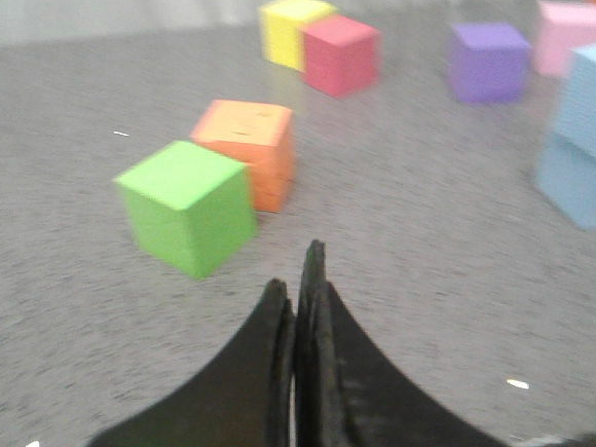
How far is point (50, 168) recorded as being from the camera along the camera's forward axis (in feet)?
1.492

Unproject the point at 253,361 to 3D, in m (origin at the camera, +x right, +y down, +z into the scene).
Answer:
(-0.007, 0.022, 0.083)

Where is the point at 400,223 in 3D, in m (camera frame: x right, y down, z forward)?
(0.077, 0.000, 0.379)

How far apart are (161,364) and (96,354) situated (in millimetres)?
41

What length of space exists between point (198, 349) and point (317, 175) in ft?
0.625

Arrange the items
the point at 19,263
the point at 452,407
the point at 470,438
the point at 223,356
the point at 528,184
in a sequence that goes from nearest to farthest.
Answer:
the point at 470,438 < the point at 223,356 < the point at 452,407 < the point at 19,263 < the point at 528,184

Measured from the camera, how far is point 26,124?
20.33 inches

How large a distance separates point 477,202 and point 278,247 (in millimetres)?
161

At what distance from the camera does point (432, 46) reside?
64.0 cm

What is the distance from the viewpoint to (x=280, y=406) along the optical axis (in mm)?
81

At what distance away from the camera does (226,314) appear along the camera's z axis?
0.319m

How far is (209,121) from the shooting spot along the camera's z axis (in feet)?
1.255

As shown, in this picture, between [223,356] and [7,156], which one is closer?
[223,356]

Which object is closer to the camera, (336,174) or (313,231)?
(313,231)

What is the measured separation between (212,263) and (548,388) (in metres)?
0.214

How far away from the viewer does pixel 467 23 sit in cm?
70.0

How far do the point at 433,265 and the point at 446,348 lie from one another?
6.7 cm

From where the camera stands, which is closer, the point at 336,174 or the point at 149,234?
the point at 149,234

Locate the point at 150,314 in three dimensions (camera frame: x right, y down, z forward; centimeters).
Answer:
(-9.2, 5.7, 32.1)

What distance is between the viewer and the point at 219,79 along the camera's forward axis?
58.6cm

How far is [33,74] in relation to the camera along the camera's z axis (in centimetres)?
61.2

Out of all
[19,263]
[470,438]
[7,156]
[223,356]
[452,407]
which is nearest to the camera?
[470,438]

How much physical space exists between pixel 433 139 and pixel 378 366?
41.6 centimetres
